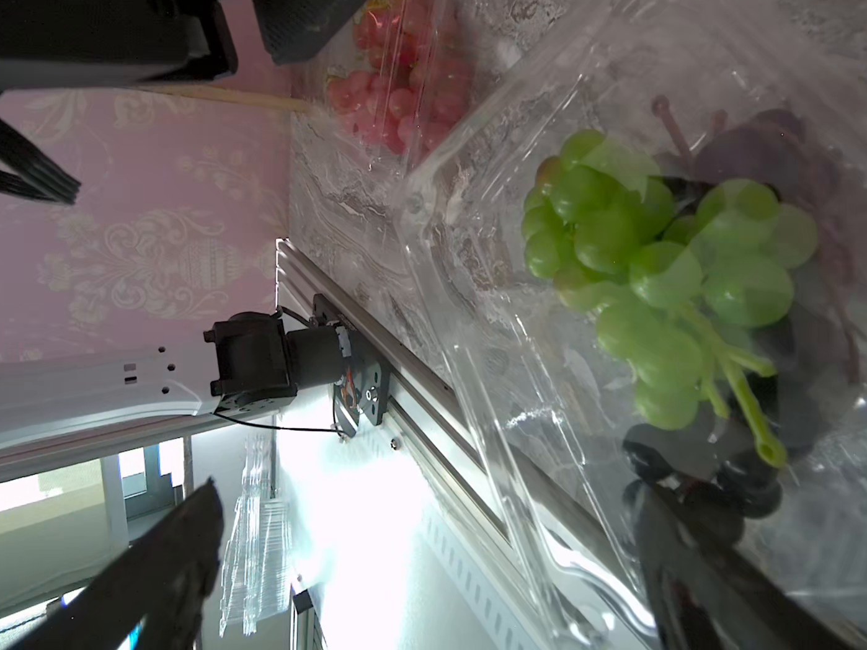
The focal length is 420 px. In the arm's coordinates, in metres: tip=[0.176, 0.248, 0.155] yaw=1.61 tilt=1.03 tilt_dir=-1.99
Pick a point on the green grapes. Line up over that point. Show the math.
Green grapes: pixel (650, 253)
Going straight down, the gripper lands at: (714, 387)
Offset right in the image ~ 0.009 m (as if seen from straight overhead; perspective puts the point's pixel left of the landing spot)
Offset up in the image ~ 0.054 m
Image right, in the arm's axes = (cos(yaw), sin(yaw)) = (cos(1.61), sin(1.61)) = (-0.039, 0.999)
Image up, in the arm's axes = (-sin(yaw), cos(yaw)) = (-0.999, -0.039)
Move = offset right * image right + offset up * image up = 0.009 * (-0.039, 0.999) + 0.054 * (-0.999, -0.039) = (-0.054, 0.007) m
Target = tip + move = (0.176, 0.248) + (-0.054, 0.007) = (0.122, 0.255) m
Length of the move = sqrt((-0.054)**2 + 0.007**2) = 0.054 m
Lined up before moving (within 0.02 m)? 0.054 >= 0.02, so no
